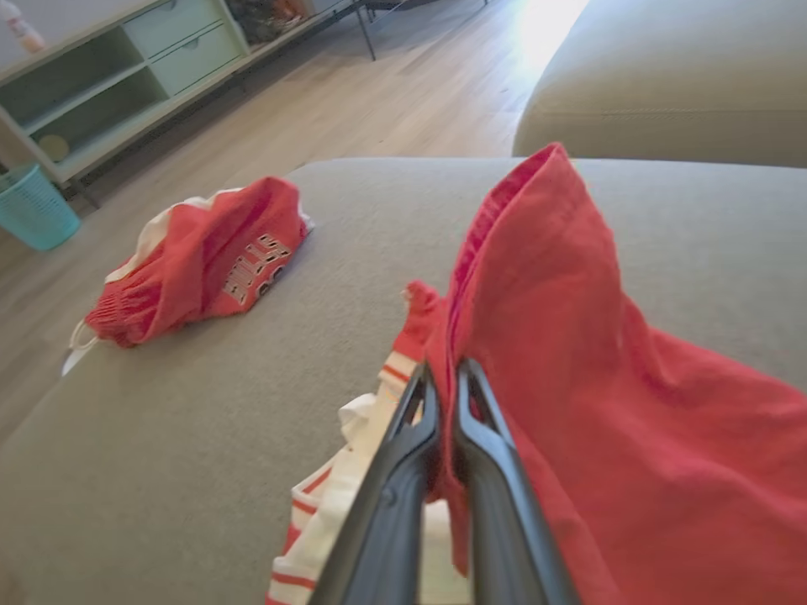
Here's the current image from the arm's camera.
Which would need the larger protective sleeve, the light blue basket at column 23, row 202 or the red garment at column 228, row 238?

the light blue basket

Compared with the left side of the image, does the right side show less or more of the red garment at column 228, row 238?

less

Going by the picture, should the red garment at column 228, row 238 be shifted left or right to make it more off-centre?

left

